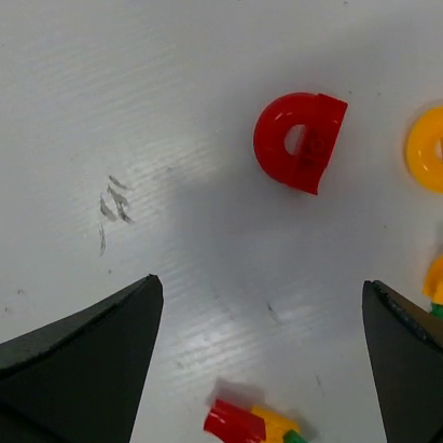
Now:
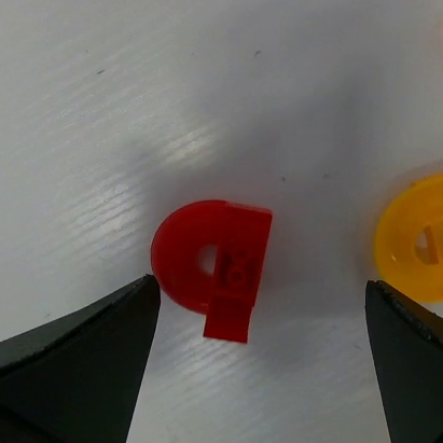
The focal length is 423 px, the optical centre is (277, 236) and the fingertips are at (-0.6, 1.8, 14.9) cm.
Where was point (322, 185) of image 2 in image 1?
[375, 100]
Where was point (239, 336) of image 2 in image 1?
[312, 189]
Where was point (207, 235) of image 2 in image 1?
[298, 117]
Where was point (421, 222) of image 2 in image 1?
[440, 133]
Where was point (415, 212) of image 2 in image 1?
[436, 125]
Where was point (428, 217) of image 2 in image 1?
out of view
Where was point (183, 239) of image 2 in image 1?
[282, 117]
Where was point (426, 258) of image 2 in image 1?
[441, 159]
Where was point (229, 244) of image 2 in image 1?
[316, 121]
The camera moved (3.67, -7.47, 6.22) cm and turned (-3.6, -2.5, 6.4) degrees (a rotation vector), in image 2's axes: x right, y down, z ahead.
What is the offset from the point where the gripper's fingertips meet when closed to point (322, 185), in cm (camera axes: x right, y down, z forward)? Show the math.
Match in image 1: (375, 100)
Lens distortion: small
Corrected for the turn = (375, 100) rotated by (3.6, 2.5, -6.4) degrees = (379, 57)
Disparity in y = 57 − 185 = -128 px
Pixels from centre = 57 − 236 = -179 px
Depth = (focal length × move down − pixels from centre × move ahead) ÷ disparity = (423 × (-7.47) − (-179) × 6.22) ÷ (-128) = (-3159.81 − (-1113.38)) ÷ (-128) = -2046.43 ÷ (-128) = 16.0 cm
Right of the camera = (x − centre x) × depth ÷ focal length = (322 − 277) × 16.0 ÷ 423 = 1.7 cm
Down from the camera = (y − centre y) × depth ÷ focal length = (185 − 236) × 16.0 ÷ 423 = -1.9 cm
Offset = (right, down, depth) − fingertips = (1.7, -1.9, 16.0) − (-0.6, 1.8, 14.9) = (2.3, -3.7, 1.1) cm
Is that point where the fingertips would close? no
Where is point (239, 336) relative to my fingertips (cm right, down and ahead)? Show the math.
Match in image 1: (312, 189)
Lens distortion: small
Corrected for the turn = (312, 189) rotated by (3.6, 2.5, -6.4) degrees = (324, 157)
Disparity in y = 157 − 336 = -179 px
Pixels from centre = 157 − 236 = -79 px
Depth = (focal length × move down − pixels from centre × move ahead) ÷ disparity = (423 × (-7.47) − (-79) × 6.22) ÷ (-179) = (-3159.81 − (-491.38)) ÷ (-179) = -2668.43 ÷ (-179) = 14.9 cm
Right of the camera = (x − centre x) × depth ÷ focal length = (239 − 277) × 14.9 ÷ 423 = -1.3 cm
Down from the camera = (y − centre y) × depth ÷ focal length = (336 − 236) × 14.9 ÷ 423 = 3.5 cm
Offset = (right, down, depth) − fingertips = (-1.3, 3.5, 14.9) − (-0.6, 1.8, 14.9) = (-0.7, 1.7, 0.0) cm
Is that point where the fingertips would close? maybe
